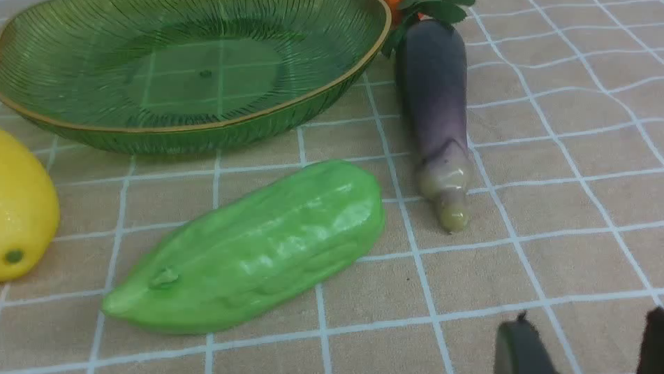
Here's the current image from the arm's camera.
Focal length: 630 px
Could you work out the distance between the gourd near <253, 249> and the spot at <537, 212>? No need to be exact. Write numbers in words.
Answer: Fifteen centimetres.
Could you work out the distance between the spot at <505, 8> and the spot at <517, 250>? No need to be exact. Write numbers in words.
Answer: Twenty-seven centimetres.
Could you work out the distance between the spot at <621, 59> and the spot at <163, 42>? No need to be exact. Write numbers in words.
Answer: Thirty-three centimetres.
Could you work out the distance between the spot at <392, 305> and the spot at <512, 31>? No need to be exact. Write numbers in words.
Answer: Twenty-seven centimetres.
What depth does the camera see the gourd near <253, 249> at? No need to be exact. Write numbers in words.
Answer: Twenty-five centimetres.
the spot at <505, 8> further than 80 centimetres from cam
Answer: No.
Of the spot at <512, 31> and the spot at <537, 212>, which is a longer way from the camera?
Answer: The spot at <512, 31>.
